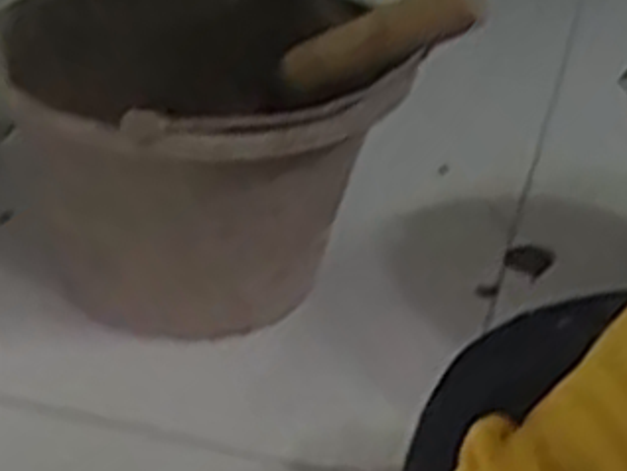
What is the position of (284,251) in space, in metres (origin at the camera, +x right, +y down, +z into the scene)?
(-0.017, 0.009, 0.780)

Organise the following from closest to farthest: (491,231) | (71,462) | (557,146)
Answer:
1. (71,462)
2. (491,231)
3. (557,146)

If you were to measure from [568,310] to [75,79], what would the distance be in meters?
0.36

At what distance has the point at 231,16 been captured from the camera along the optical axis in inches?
34.51

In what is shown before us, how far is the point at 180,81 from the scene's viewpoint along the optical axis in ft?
2.81

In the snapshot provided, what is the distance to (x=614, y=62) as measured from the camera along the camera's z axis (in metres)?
2.13

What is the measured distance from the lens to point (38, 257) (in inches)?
35.27

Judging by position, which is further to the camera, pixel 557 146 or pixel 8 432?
pixel 557 146

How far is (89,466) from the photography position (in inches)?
27.08

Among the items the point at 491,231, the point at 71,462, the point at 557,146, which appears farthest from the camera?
the point at 557,146

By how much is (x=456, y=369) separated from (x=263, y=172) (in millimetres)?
150

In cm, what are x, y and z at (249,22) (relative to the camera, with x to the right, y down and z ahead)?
(-4.3, -14.1, 87.9)

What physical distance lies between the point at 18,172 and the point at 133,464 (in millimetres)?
315

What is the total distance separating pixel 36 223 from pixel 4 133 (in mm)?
88

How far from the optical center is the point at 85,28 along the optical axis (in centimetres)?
82.0

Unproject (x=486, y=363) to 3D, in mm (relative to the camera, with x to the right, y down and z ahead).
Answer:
(81, 60, 616)

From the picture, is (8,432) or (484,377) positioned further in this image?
(8,432)

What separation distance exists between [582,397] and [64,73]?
45.7 cm

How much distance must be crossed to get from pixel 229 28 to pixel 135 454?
0.31 meters

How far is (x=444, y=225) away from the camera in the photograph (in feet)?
2.99

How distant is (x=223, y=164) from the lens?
0.68m

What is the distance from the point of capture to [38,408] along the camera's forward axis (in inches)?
29.42
